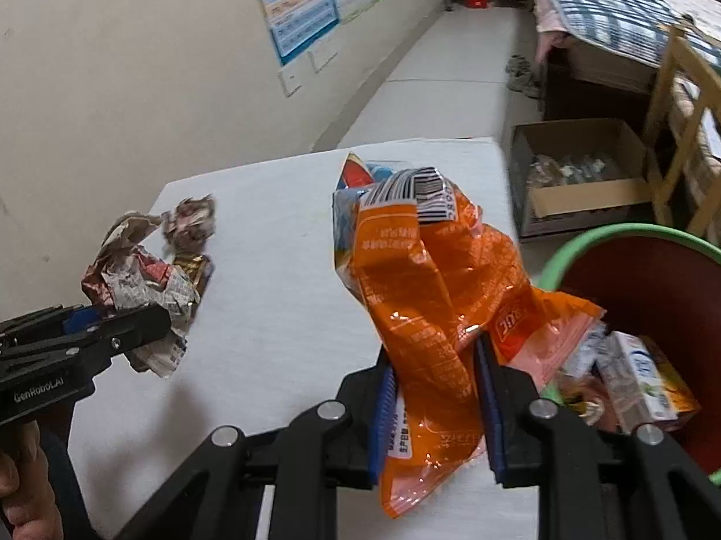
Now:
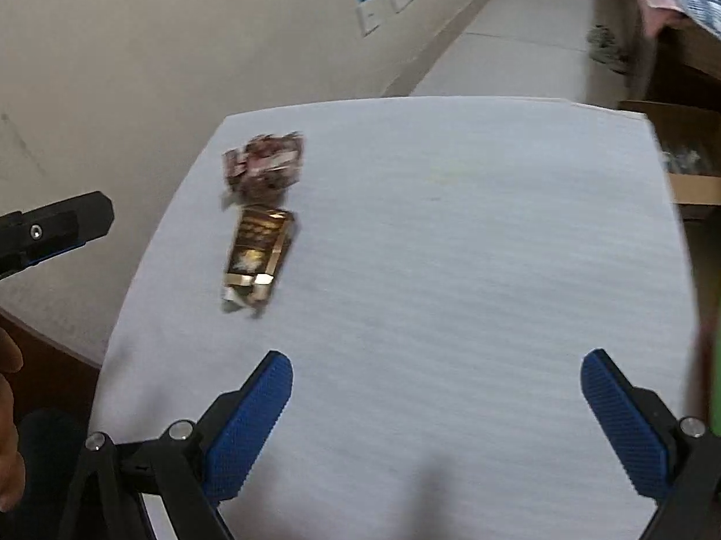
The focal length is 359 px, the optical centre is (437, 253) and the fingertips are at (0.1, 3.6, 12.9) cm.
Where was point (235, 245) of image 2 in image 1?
[169, 283]
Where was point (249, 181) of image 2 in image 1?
[178, 235]
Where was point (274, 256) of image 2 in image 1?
[194, 288]
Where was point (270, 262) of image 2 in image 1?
[191, 292]
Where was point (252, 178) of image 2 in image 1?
[180, 233]
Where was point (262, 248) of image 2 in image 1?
[186, 282]
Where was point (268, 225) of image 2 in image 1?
[191, 266]
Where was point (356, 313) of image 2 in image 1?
[250, 324]
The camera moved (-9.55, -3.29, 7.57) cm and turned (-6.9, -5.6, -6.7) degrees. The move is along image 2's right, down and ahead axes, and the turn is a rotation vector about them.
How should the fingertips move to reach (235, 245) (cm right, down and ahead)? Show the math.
Same point in image 1: (169, 283)
Lens distortion: noticeable, but triangulation still works here
Without the rotation = (169, 283) rotated by (6.9, 5.6, 6.7) degrees = (220, 212)
Shift in y = 212 - 245 = -33 px
Pixels from centre = 212 - 253 = -41 px
Depth = (focal length · move down - pixels from centre · move ahead) / shift = (359 · (-3.29) - (-41) · 7.57) / (-33) = (-1181.11 - (-310.37)) / (-33) = -870.74 / (-33) = 26.4 cm
Right of the camera ≈ -16.8 cm
Down from the camera ≈ -0.6 cm
From the fingertips = (right, down, depth) - fingertips = (-16.8, -0.6, 26.4) - (0.1, 3.6, 12.9) = (-16.9, -4.2, 13.5) cm
Between the fingers? no
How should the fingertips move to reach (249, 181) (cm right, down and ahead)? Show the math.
Same point in image 1: (178, 235)
Lens distortion: too large to triangulate
Depth by eye ≈ 28.7 cm
Right of the camera ≈ -17.0 cm
Down from the camera ≈ -6.5 cm
From the fingertips = (right, down, depth) - fingertips = (-17.0, -6.5, 28.7) - (0.1, 3.6, 12.9) = (-17.1, -10.1, 15.8) cm
Between the fingers? no
